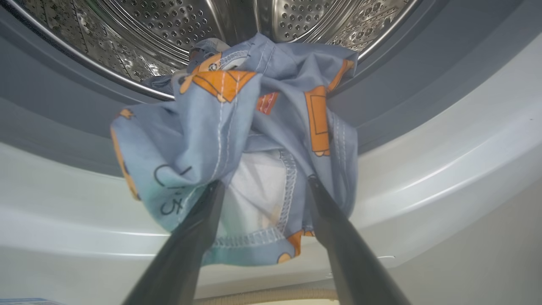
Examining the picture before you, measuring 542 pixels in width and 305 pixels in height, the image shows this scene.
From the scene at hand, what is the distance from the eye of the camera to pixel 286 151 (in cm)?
10.6

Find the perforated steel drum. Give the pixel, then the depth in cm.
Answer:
(169, 38), 38.5 cm

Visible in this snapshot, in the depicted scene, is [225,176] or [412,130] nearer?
[225,176]

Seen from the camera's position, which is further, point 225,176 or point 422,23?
point 422,23

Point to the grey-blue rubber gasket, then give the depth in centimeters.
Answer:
(64, 85), 11.5 centimeters

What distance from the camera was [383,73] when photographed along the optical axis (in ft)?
0.46

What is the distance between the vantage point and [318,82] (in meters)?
0.11

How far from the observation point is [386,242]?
0.23 meters

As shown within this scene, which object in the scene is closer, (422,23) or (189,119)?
(189,119)

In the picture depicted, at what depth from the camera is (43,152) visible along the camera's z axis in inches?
3.72

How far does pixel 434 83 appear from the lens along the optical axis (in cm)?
10.8

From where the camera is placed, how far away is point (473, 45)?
9.9 cm

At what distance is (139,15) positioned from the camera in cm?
35.2

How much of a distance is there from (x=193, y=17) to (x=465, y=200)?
0.47 metres

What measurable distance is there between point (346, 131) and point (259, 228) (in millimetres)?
70

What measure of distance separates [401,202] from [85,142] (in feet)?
0.71

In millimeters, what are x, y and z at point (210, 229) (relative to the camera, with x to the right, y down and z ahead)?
(-23, 31, 78)

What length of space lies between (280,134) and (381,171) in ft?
0.31

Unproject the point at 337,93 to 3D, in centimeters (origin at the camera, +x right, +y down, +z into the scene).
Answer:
(5.0, -3.9, 15.4)
